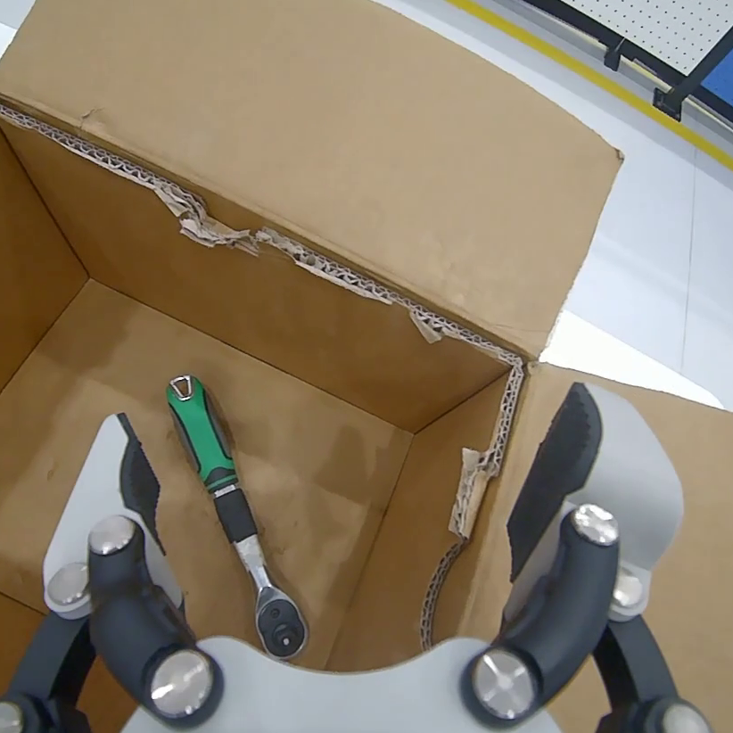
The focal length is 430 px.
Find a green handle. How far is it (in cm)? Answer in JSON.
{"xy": [194, 418], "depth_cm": 29.2}
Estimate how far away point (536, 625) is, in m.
0.064
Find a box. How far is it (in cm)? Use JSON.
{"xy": [218, 166], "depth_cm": 19.7}
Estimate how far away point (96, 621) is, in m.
0.068
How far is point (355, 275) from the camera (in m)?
0.206
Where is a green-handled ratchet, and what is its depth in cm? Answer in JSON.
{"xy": [282, 630], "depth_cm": 26.3}
